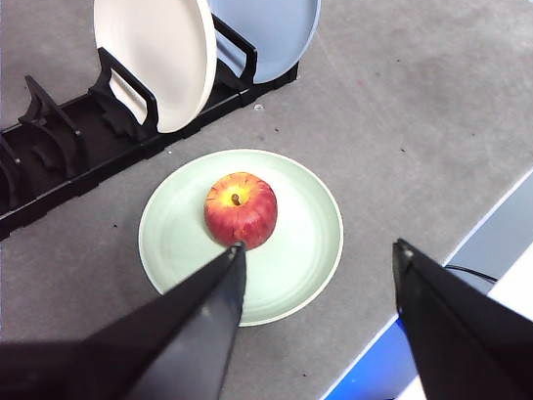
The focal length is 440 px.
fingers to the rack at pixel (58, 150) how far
18 inches
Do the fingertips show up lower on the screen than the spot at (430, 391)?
no
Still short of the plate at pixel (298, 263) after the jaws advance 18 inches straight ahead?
no
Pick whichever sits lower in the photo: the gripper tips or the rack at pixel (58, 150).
the gripper tips
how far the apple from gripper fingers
12 inches
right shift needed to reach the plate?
no
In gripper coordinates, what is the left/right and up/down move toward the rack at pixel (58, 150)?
left: 11 inches and down: 3 inches
